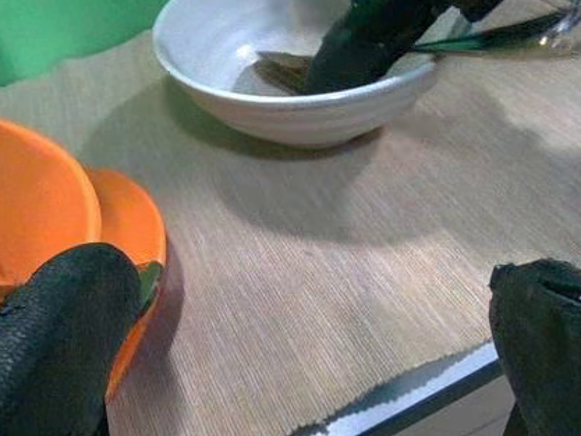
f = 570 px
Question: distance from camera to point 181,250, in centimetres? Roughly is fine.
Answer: 25 centimetres

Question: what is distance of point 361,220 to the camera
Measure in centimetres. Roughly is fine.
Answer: 25 centimetres

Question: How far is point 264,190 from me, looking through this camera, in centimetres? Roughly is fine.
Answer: 27 centimetres

